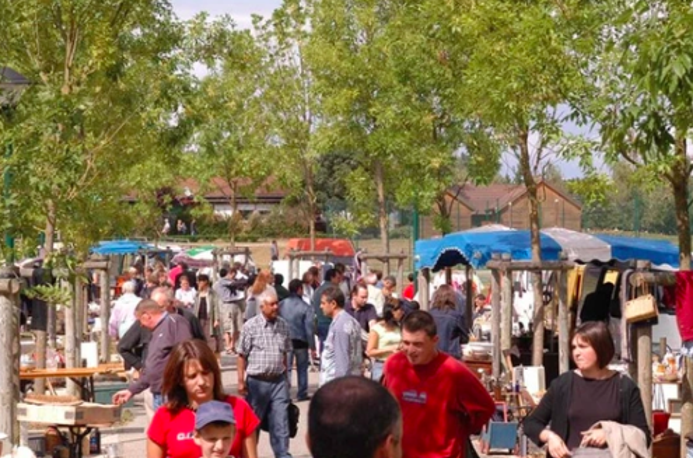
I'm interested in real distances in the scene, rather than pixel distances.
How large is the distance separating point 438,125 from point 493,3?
14.0 m

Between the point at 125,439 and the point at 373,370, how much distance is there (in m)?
3.13

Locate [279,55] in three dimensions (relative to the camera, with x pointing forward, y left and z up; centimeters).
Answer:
(5154, 214, 552)

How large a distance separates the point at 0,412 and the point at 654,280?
4687mm

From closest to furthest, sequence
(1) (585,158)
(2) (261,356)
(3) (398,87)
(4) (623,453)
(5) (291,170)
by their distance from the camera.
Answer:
(4) (623,453) < (2) (261,356) < (1) (585,158) < (3) (398,87) < (5) (291,170)

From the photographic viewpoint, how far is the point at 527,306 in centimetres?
2867

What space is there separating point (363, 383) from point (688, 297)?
856cm

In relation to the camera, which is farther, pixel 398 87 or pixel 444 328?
pixel 398 87

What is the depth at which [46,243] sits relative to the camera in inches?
744

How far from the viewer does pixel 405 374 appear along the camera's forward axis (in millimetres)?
8144

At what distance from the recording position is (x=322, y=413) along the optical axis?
3.60 m

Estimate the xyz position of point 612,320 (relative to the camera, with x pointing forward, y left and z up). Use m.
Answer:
(17.83, -2.94, -1.00)

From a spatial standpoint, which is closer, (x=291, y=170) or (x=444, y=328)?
(x=444, y=328)

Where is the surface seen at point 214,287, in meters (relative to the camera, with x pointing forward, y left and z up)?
(30.33, 2.46, -1.10)

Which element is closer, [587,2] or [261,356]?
[261,356]

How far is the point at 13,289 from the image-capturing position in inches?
383

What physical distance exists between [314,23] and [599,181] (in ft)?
79.0

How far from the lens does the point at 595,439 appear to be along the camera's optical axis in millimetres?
7982

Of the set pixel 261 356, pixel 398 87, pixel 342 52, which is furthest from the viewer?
pixel 342 52

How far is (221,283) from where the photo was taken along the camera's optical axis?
29.6 metres

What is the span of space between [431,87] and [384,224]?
38.8ft

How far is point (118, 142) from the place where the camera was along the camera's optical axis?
2437cm

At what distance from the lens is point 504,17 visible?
72.9 feet
